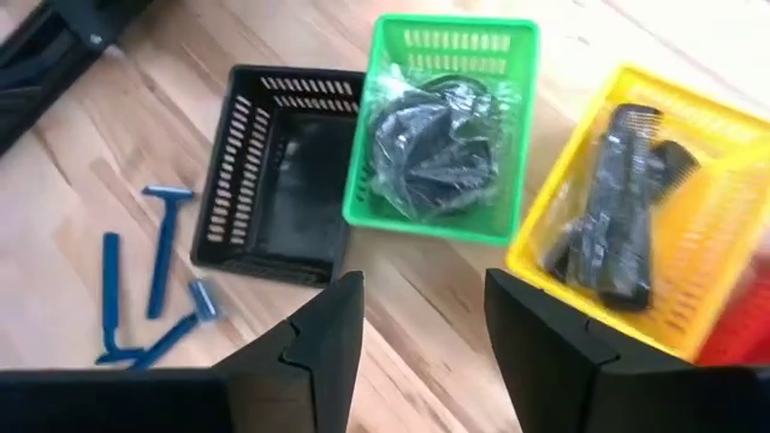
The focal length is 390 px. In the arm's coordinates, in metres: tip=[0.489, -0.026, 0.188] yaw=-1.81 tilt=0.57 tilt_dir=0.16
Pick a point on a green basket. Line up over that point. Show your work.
Green basket: at (514, 144)
Going straight down, the gripper lands at: (468, 282)
Gap right in the image ≈ 0.035 m
Gap up in the image ≈ 0.090 m
Image right, in the arm's axes = (cos(yaw), sin(yaw)) = (cos(-1.81), sin(-1.81)) = (-0.237, -0.972)
Image up, in the arm's axes = (-sin(yaw), cos(yaw)) = (0.972, -0.237)
Move = gap right × image right + gap up × image up = 0.035 × (-0.237, -0.972) + 0.090 × (0.972, -0.237) = (0.079, -0.055) m
Goal = tip + move = (0.489, -0.026) + (0.079, -0.055) = (0.568, -0.081) m
Length of the move = √(0.079² + (-0.055)²) = 0.096 m
Lined up already (within 0.02 m)? 0.096 ≥ 0.02, so no
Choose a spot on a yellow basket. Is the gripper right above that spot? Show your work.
Yellow basket: at (722, 158)
Going straight down, the gripper lands at: (468, 282)
Gap right in the image ≈ 0.169 m
Gap up in the image ≈ 0.081 m
Image right, in the arm's axes = (cos(yaw), sin(yaw)) = (cos(-1.81), sin(-1.81)) = (-0.237, -0.972)
Image up, in the arm's axes = (-sin(yaw), cos(yaw)) = (0.972, -0.237)
Move = gap right × image right + gap up × image up = 0.169 × (-0.237, -0.972) + 0.081 × (0.972, -0.237) = (0.039, -0.183) m
Goal = tip + move = (0.489, -0.026) + (0.039, -0.183) = (0.528, -0.209) m
Length of the move = √(0.039² + (-0.183)²) = 0.187 m
Lined up (within 0.02 m)? 0.187 ≥ 0.02, so no
